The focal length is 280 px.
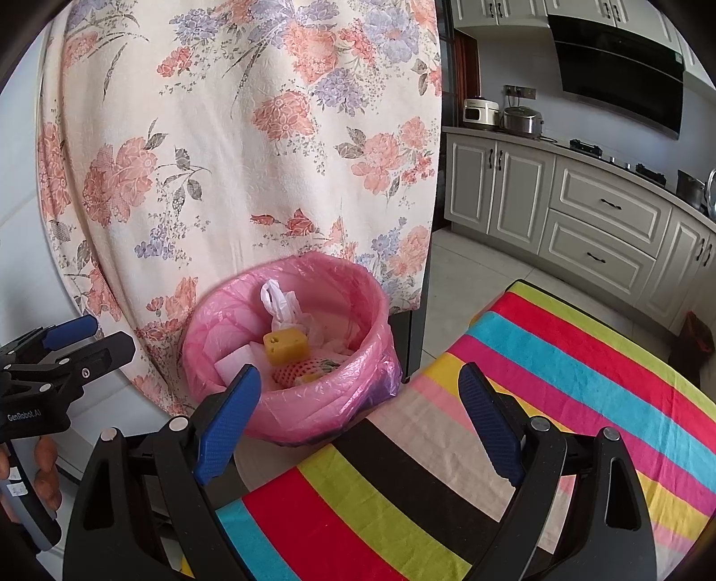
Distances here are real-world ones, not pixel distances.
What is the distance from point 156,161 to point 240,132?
4.53 inches

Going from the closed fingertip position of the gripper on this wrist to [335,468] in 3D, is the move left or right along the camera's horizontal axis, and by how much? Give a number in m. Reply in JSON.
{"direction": "left", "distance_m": 0.024}

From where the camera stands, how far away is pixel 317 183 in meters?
0.36

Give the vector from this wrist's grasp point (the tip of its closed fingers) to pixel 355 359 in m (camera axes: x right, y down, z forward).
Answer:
(-0.004, 0.018, 0.103)

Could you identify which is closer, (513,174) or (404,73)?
(404,73)

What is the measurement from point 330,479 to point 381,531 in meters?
0.07

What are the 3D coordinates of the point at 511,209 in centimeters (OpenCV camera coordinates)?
(94.6, -53.4, 147.6)

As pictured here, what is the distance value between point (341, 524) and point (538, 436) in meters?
0.21

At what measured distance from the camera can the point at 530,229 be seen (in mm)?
1421

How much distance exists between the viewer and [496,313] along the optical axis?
37.0 cm

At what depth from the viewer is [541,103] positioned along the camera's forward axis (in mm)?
1282

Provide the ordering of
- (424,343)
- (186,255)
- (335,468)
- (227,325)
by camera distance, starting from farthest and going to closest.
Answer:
(424,343) → (227,325) → (186,255) → (335,468)

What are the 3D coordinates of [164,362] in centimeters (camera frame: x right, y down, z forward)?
(-27.0, 9.3, 30.6)

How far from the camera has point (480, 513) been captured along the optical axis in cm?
16.7

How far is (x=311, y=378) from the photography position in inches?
11.73

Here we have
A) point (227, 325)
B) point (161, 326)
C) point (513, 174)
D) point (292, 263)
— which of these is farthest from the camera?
point (513, 174)

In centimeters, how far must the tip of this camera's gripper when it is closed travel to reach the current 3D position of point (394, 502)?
16.0

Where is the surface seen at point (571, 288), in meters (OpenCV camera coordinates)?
(1.305, -0.043, 1.331)

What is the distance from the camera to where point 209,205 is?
31.4 cm

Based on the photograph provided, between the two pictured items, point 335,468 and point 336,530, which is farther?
point 335,468

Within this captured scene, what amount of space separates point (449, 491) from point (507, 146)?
67.27 inches

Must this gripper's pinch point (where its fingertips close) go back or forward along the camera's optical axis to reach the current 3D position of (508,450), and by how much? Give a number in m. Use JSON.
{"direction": "back", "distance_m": 0.065}

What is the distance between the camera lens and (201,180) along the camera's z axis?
11.47 inches

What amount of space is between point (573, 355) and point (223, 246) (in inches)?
20.12

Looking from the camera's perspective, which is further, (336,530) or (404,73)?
(404,73)

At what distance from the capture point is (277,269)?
0.39 metres

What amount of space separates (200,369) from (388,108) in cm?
47.4
